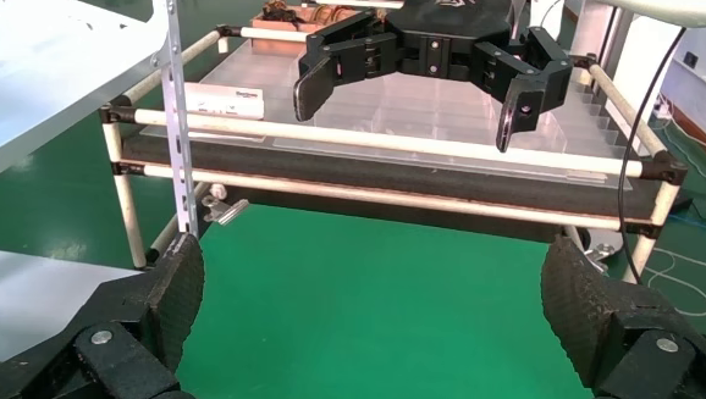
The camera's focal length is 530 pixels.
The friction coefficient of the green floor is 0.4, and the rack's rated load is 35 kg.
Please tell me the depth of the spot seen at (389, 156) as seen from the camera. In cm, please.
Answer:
103.5
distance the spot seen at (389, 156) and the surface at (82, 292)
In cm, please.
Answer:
58.2
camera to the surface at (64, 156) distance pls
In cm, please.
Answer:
254.2
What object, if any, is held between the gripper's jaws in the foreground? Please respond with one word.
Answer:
Nothing
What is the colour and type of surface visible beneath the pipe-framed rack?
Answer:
A green floor
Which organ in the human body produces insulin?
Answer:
The pancreas
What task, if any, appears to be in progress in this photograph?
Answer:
No clear task; the gripper is empty
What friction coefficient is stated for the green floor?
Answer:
0.4
